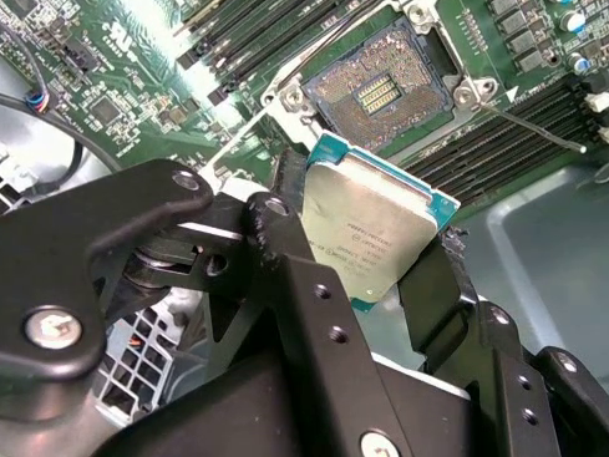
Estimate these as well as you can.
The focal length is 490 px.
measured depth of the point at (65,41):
24.5 centimeters.
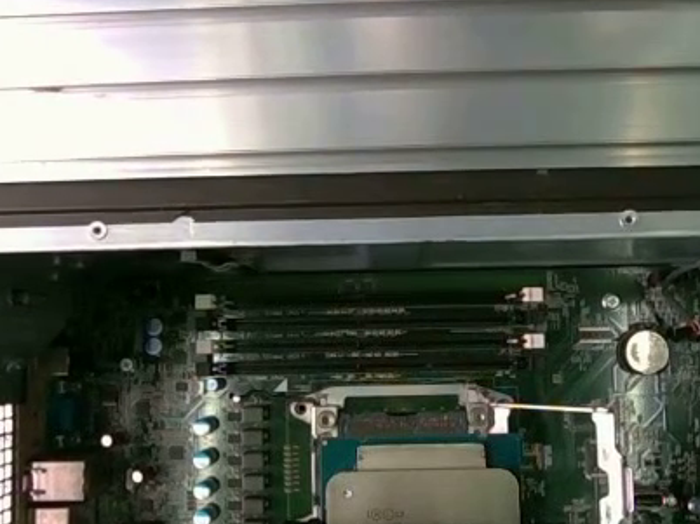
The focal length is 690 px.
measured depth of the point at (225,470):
32.0 centimeters.
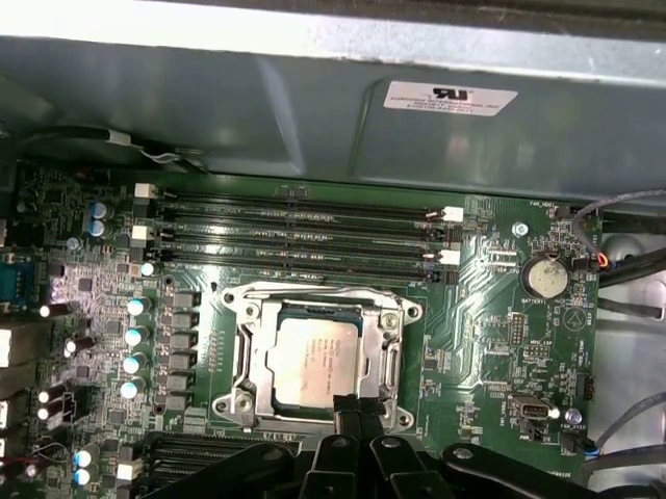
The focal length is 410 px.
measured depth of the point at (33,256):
21.0 centimeters.
